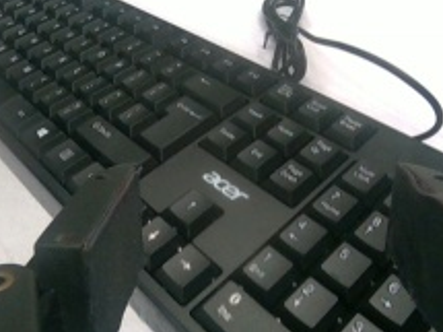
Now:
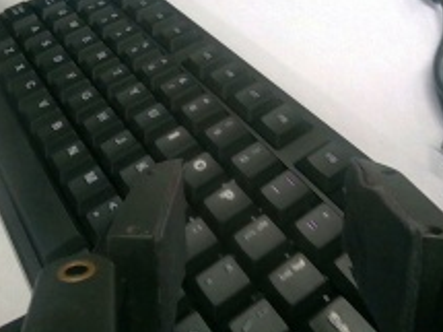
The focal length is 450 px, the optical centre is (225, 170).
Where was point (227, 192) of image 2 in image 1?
[120, 63]
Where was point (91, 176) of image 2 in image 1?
[28, 68]
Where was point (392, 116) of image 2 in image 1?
[237, 34]
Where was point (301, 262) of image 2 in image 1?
[164, 85]
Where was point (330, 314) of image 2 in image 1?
[180, 103]
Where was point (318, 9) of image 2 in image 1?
out of view
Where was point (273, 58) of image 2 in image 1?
[158, 12]
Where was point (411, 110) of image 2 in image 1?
[249, 30]
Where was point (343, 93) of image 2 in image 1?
[205, 26]
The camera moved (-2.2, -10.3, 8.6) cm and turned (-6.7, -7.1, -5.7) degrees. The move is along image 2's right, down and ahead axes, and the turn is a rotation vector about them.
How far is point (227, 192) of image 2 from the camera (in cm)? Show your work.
In image 1: (120, 63)
Lens distortion: small
Without the rotation = (120, 63) rotated by (6.7, 7.1, 5.7) degrees = (189, 1)
Disparity in y = 1 − 192 = -191 px
Pixels from centre = 1 − 170 = -169 px
Depth = (focal length × move down − pixels from centre × move ahead) ÷ disparity = (450 × (-10.3) − (-169) × 8.6) ÷ (-191) = (-4635 − (-1453.4)) ÷ (-191) = -3181.6 ÷ (-191) = 16.7 cm
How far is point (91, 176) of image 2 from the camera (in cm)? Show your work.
In image 1: (28, 68)
Lens distortion: small
Without the rotation = (28, 68) rotated by (6.7, 7.1, 5.7) degrees = (99, 0)
Disparity in y = 0 − 176 = -176 px
Pixels from centre = 0 − 170 = -170 px
Depth = (focal length × move down − pixels from centre × move ahead) ÷ disparity = (450 × (-10.3) − (-170) × 8.6) ÷ (-176) = (-4635 − (-1462)) ÷ (-176) = -3173 ÷ (-176) = 18.0 cm
